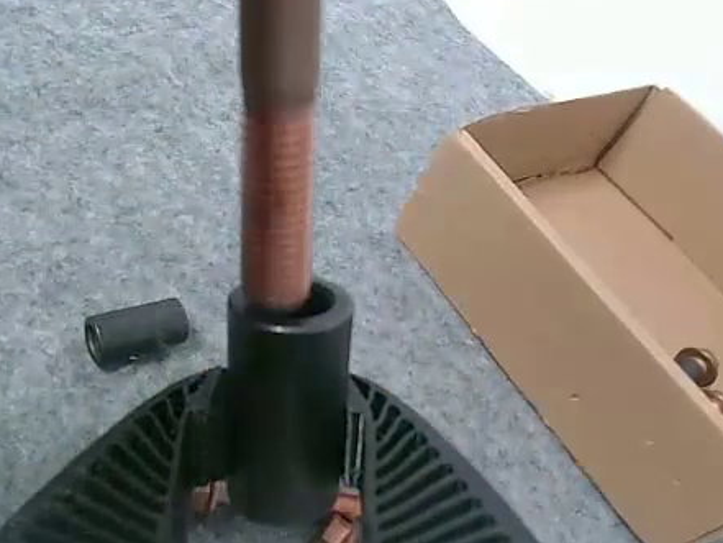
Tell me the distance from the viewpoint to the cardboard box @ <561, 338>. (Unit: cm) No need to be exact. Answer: 31
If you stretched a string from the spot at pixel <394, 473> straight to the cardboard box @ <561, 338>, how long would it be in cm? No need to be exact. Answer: 22
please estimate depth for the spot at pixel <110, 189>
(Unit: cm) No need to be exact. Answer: 32
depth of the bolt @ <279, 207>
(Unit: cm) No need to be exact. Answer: 11
